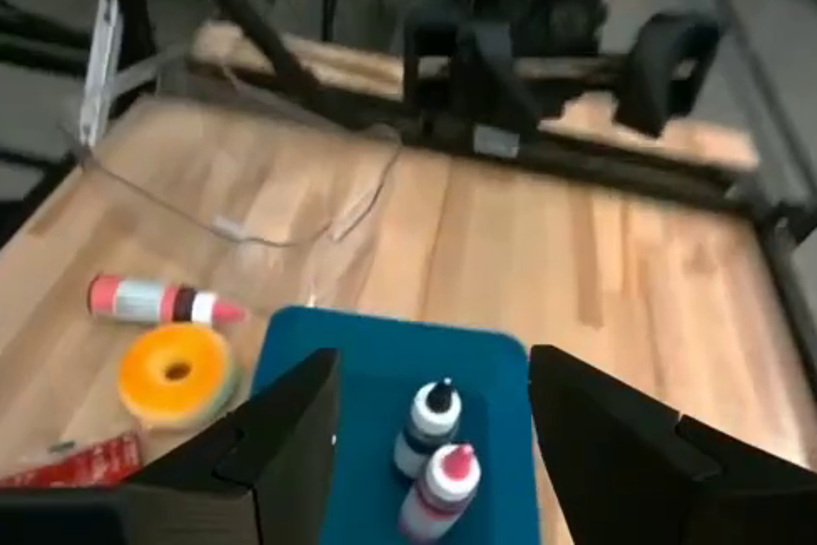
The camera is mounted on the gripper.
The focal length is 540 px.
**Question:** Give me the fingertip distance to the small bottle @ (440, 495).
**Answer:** Roughly 20.9 centimetres

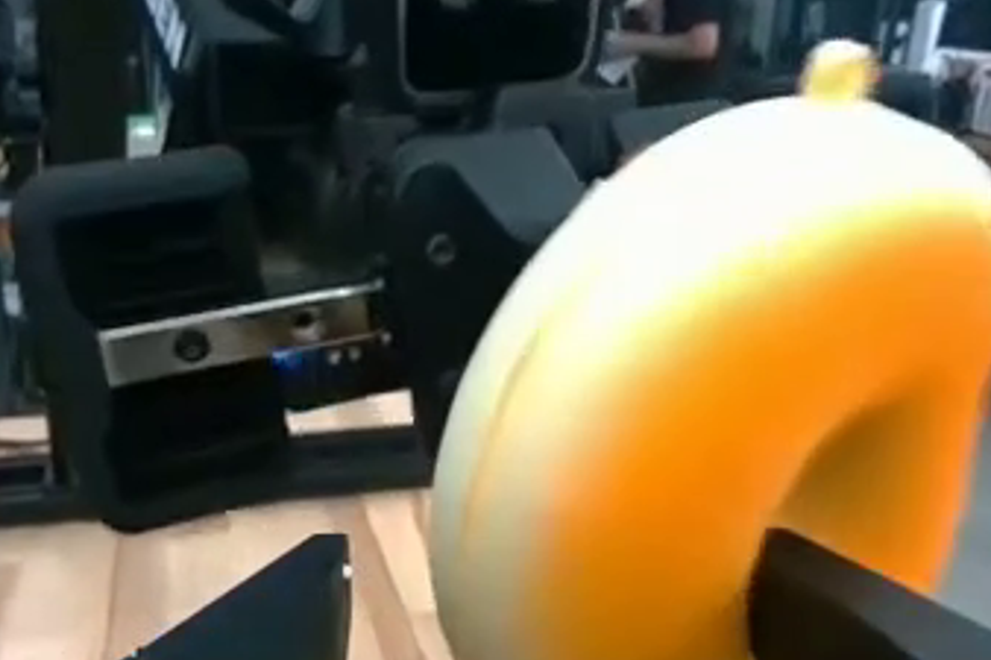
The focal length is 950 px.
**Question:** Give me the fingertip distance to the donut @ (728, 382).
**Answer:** Roughly 3.5 centimetres

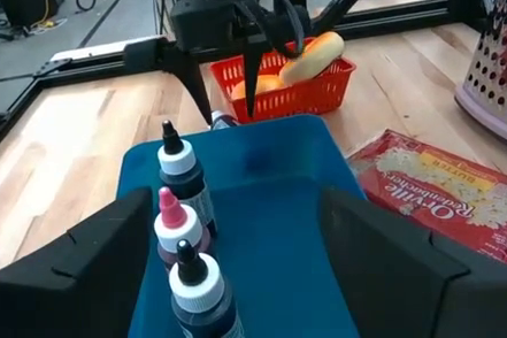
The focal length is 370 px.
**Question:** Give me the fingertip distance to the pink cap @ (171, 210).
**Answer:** Roughly 11.3 centimetres

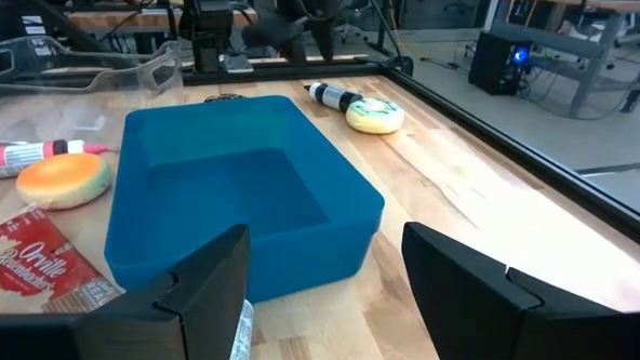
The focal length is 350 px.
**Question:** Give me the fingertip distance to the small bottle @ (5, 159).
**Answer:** Roughly 42.7 centimetres

